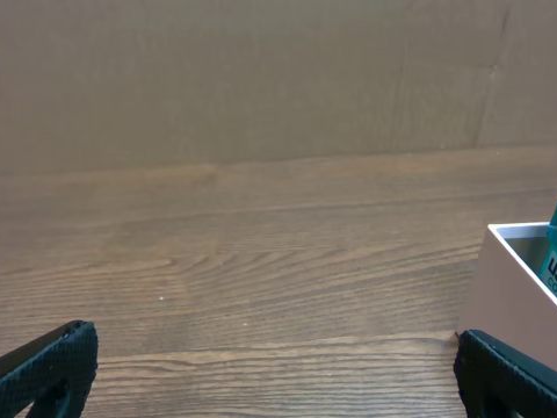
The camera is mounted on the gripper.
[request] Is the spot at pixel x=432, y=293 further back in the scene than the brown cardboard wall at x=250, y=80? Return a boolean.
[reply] False
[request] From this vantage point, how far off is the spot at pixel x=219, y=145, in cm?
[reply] Roughly 59.7 cm from the viewpoint.
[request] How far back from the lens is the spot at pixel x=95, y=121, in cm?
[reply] I'd say 56.2 cm.
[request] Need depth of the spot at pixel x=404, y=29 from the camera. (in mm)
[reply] 529 mm or so.
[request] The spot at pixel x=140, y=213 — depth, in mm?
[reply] 480 mm or so.
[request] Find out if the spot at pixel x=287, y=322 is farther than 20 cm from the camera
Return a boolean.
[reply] True
